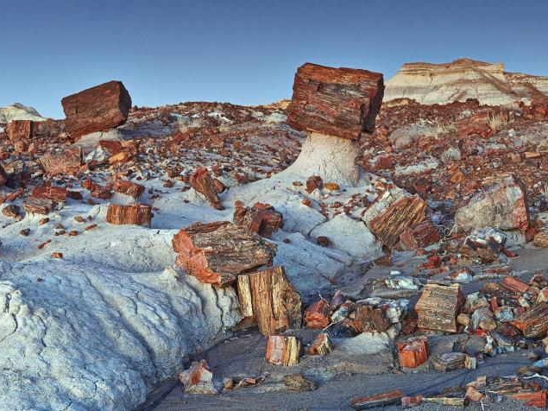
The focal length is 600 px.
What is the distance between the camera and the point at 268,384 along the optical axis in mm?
4920

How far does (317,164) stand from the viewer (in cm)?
1163

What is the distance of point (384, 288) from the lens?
7150 millimetres

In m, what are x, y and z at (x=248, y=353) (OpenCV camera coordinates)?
(-0.23, 1.39, 5.69)

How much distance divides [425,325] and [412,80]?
28.6 m

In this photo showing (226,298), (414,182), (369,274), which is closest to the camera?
(226,298)

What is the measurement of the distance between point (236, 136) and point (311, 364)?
11626 millimetres

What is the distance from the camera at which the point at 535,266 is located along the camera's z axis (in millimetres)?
7565

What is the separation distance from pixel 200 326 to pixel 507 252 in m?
4.49

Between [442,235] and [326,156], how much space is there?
3048mm

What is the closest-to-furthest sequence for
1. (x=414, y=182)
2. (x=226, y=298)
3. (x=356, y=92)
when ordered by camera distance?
1. (x=226, y=298)
2. (x=356, y=92)
3. (x=414, y=182)

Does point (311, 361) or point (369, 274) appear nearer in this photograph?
point (311, 361)

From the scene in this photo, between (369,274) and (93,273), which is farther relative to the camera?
(369,274)

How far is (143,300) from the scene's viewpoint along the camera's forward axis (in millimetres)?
5922

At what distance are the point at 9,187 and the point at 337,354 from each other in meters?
7.17

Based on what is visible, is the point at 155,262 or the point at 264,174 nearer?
the point at 155,262

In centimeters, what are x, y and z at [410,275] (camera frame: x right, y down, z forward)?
(176, 91, 774)

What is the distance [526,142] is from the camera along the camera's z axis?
15.4 metres

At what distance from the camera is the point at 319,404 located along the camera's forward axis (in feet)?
14.4

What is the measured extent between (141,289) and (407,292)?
2.96 meters

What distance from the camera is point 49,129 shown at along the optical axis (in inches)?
616

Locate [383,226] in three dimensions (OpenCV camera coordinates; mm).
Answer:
(1741, 336, 9537)

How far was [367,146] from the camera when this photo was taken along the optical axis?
60.6ft
